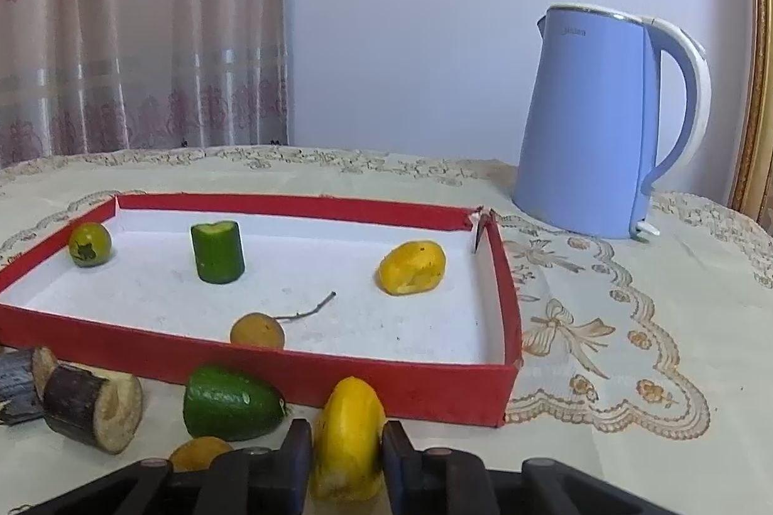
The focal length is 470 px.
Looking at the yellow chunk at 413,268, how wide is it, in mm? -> 44 mm
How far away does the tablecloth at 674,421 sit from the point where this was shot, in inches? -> 8 in
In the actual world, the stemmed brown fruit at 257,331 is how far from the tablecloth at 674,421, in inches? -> 9 in
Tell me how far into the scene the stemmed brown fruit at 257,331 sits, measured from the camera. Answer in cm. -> 22 cm
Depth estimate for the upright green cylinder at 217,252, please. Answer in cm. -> 29 cm
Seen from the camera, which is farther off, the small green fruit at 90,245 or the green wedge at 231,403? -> the small green fruit
